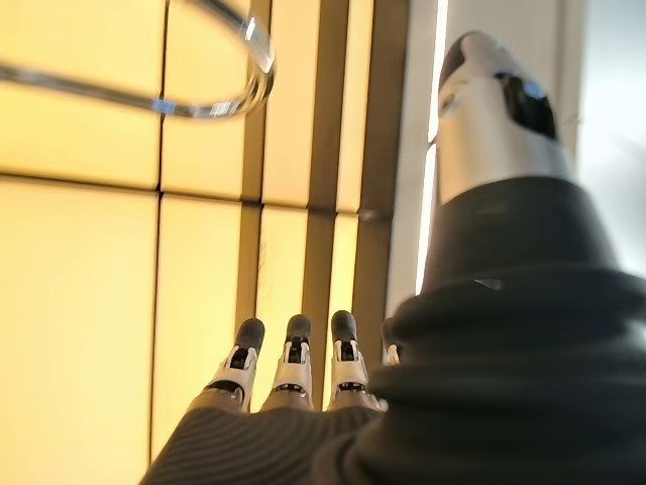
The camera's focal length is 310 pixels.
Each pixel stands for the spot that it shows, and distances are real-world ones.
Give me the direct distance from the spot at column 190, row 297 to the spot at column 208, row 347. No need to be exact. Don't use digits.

ten centimetres

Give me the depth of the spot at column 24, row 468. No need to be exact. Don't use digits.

forty-three centimetres

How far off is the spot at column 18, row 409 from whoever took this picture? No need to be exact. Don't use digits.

forty-two centimetres

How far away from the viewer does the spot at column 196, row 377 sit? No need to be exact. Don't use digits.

fifty-five centimetres

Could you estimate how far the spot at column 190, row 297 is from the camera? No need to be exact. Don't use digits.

fifty-three centimetres

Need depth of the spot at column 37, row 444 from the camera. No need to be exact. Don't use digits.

forty-four centimetres

